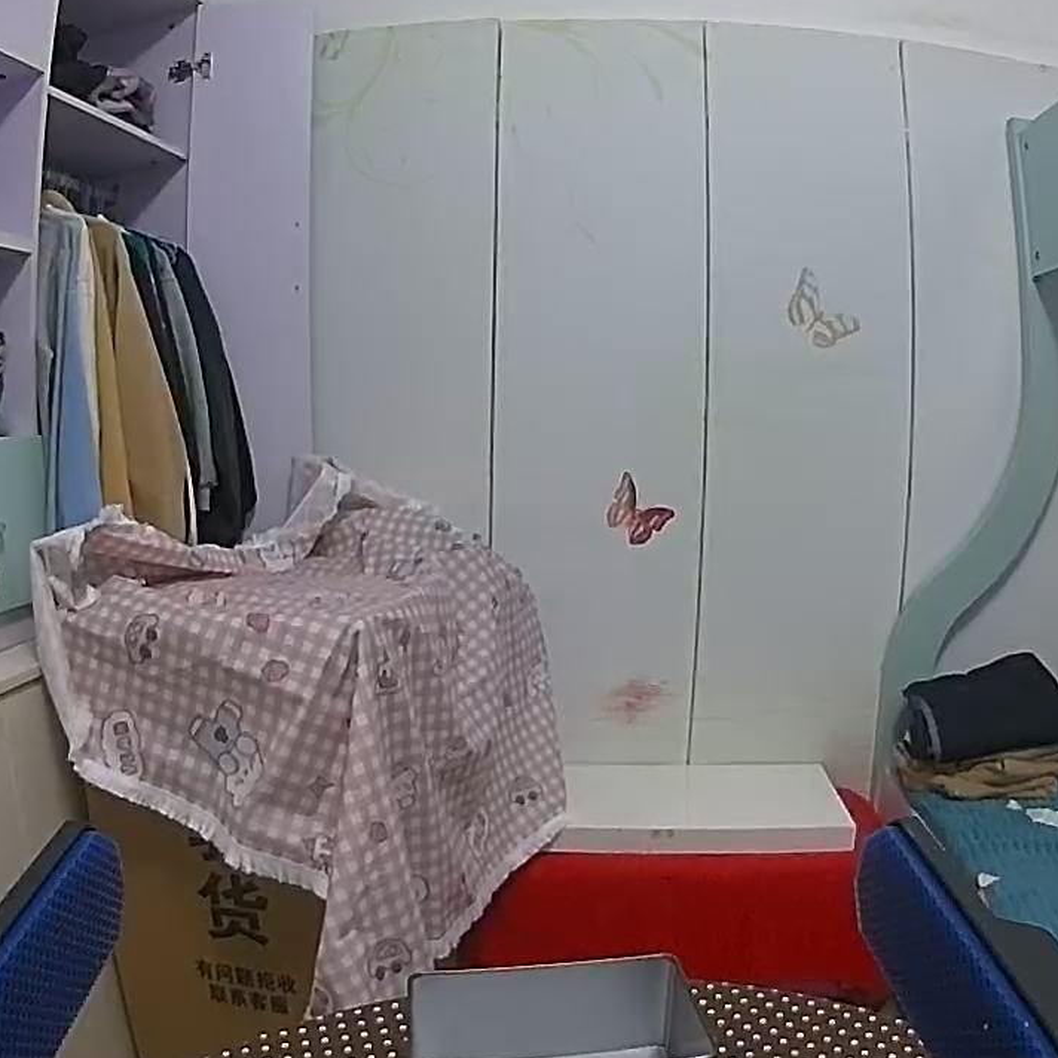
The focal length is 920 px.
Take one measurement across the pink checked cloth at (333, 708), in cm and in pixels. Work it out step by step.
True size ≈ 75.2 cm
Opposite edges: (155, 529), (503, 879)
Size in the image = sqrt((503 - 155)^2 + (879 - 529)^2) = 494 px
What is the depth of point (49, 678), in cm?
108.7
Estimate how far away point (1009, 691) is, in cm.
144.9
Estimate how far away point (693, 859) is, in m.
1.458
